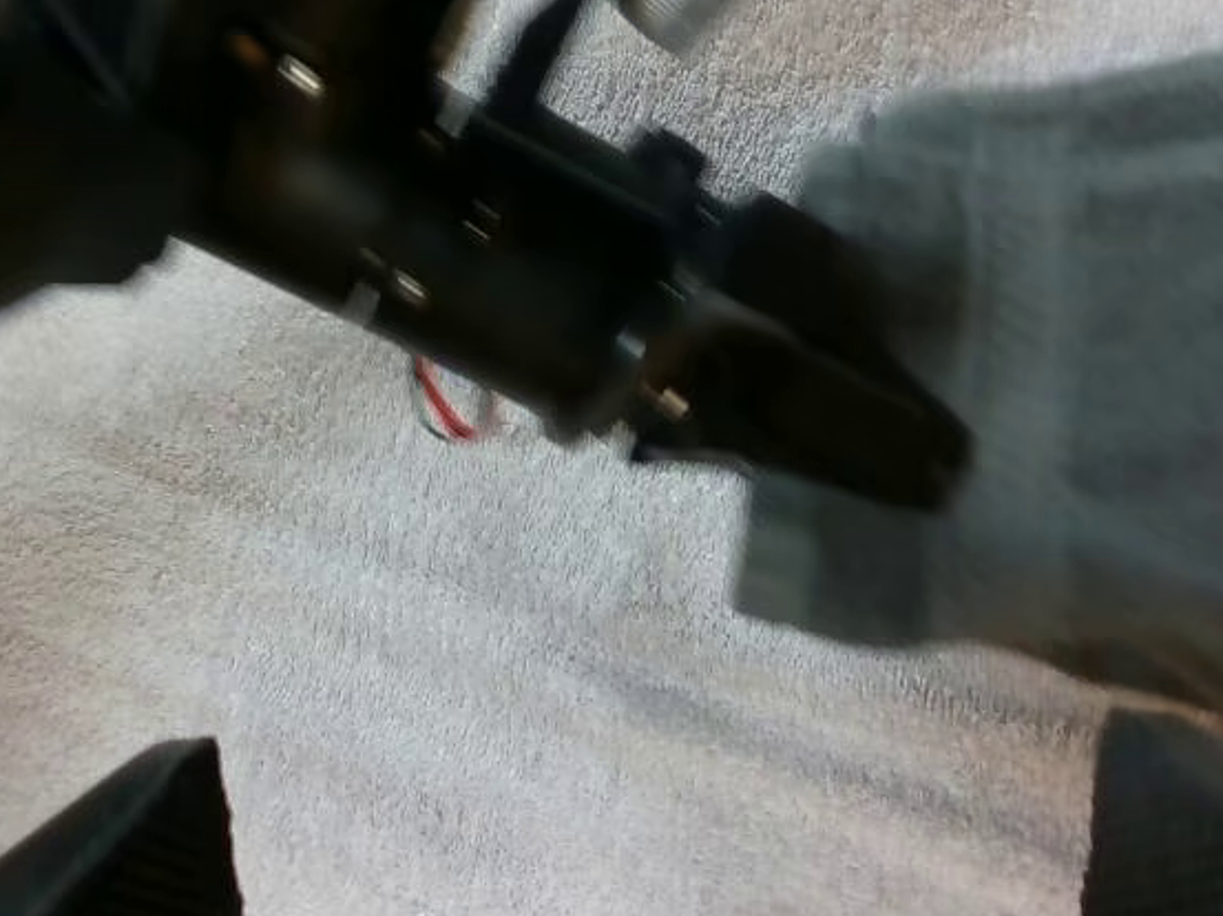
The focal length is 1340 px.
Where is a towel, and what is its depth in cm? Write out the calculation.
Position in the image: (1089, 408)
Endpoints: (998, 89), (998, 644)
Span in the image = 644 − 89 = 555 px
Physical span ≈ 16.5 cm
Depth = focal length × physical span ÷ span in the image = 1340 × 16.5 ÷ 555 = 39.8 cm
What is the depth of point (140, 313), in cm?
53.3
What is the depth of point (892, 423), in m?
0.297
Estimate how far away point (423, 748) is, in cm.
44.0
